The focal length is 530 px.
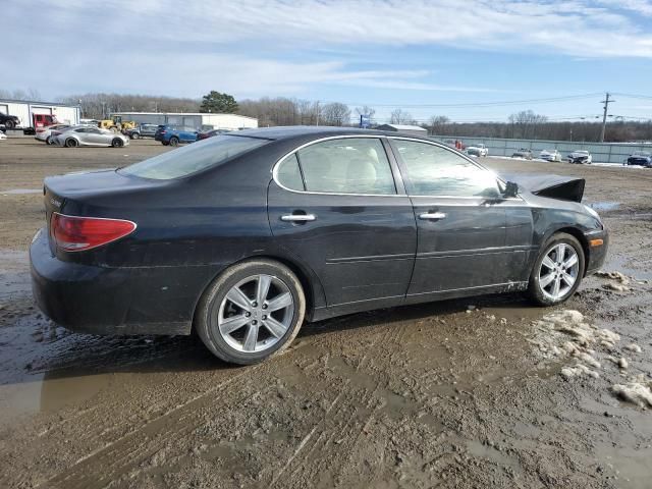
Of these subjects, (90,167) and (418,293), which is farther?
(90,167)

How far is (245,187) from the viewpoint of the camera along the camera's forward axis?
344cm

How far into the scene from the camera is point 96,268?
9.98 feet

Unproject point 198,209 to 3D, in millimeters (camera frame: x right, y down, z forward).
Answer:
(-792, -218, 3270)

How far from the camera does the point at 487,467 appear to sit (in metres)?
2.61

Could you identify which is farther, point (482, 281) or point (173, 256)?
point (482, 281)

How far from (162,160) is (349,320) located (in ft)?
6.57

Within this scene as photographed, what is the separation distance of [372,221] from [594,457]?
1.96 metres

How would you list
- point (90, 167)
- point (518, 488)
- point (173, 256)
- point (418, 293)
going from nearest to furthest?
point (518, 488) < point (173, 256) < point (418, 293) < point (90, 167)

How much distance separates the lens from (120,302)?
123 inches

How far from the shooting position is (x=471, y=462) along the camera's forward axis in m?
2.65

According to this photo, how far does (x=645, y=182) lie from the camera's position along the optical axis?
69.4 feet

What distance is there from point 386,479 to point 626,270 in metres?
5.25

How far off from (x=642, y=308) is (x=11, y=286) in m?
5.98

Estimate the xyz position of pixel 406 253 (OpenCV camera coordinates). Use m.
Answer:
(0.61, 0.06, 3.95)

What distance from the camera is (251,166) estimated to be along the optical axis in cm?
351

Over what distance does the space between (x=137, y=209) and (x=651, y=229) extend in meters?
9.19

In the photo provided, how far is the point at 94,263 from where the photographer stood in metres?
3.04

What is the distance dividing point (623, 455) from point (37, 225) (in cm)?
778

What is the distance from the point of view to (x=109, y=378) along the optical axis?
3.37 meters

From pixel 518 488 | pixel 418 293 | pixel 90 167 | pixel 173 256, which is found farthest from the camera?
pixel 90 167

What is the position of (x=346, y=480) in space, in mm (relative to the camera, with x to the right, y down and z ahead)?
(98, 1111, 2486)
